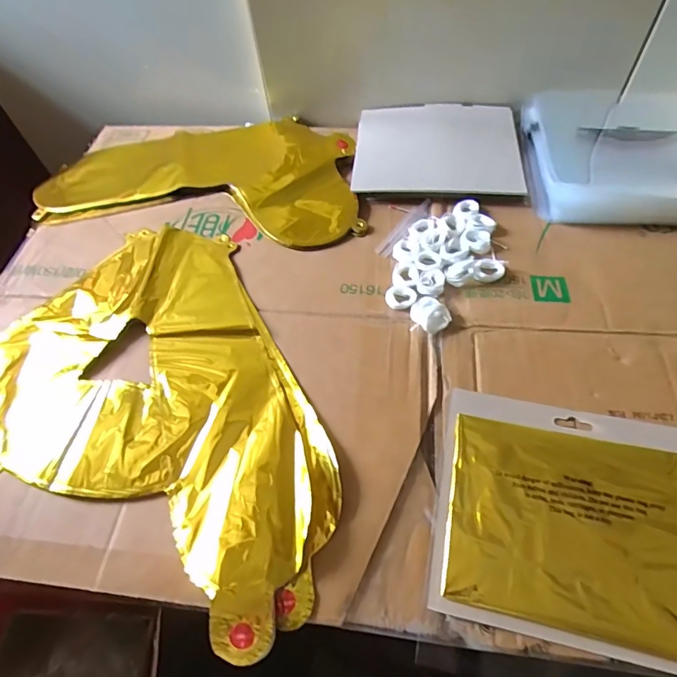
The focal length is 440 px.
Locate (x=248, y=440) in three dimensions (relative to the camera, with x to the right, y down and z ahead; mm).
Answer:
(-73, 82, 359)

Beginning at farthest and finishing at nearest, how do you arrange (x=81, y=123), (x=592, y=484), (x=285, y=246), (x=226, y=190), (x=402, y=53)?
1. (x=81, y=123)
2. (x=402, y=53)
3. (x=226, y=190)
4. (x=285, y=246)
5. (x=592, y=484)

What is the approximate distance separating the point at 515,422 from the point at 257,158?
484 millimetres

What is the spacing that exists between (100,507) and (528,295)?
41.7 cm

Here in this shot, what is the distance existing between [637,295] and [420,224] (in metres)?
0.222

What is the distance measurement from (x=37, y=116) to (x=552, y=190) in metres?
0.995

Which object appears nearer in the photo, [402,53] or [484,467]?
[484,467]

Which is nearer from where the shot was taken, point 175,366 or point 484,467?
point 484,467

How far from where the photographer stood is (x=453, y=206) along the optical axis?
1.658 feet

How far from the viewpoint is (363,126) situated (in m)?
0.596

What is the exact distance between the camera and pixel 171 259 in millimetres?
481

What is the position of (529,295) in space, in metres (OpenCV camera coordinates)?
(0.185, -0.042, 0.431)

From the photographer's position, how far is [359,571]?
31.2 cm

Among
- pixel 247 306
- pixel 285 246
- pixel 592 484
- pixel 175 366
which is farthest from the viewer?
pixel 285 246

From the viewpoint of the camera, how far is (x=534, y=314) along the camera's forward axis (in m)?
0.419

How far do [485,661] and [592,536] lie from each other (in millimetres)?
119

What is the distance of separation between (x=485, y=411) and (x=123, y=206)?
0.490 meters

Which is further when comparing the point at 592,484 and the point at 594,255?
the point at 594,255

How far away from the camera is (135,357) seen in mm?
428

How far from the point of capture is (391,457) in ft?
1.150

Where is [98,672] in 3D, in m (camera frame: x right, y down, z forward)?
(-0.371, 0.516, 0.687)

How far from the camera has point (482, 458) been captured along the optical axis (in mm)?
341

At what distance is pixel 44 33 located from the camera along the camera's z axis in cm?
86.6
